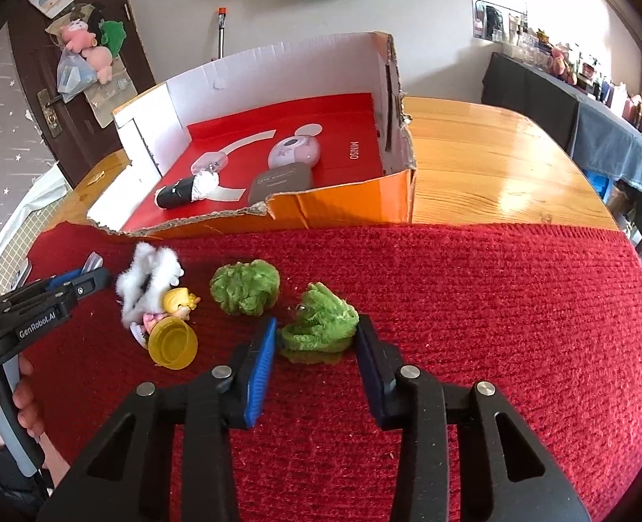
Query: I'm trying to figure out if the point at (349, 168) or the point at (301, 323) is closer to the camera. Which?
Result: the point at (301, 323)
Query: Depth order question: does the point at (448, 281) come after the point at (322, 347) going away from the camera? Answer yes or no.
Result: yes
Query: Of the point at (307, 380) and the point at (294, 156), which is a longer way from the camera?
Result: the point at (294, 156)
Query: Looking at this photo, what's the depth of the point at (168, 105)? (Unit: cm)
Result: 25.9cm
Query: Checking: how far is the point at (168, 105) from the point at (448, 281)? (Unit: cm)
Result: 37.7cm
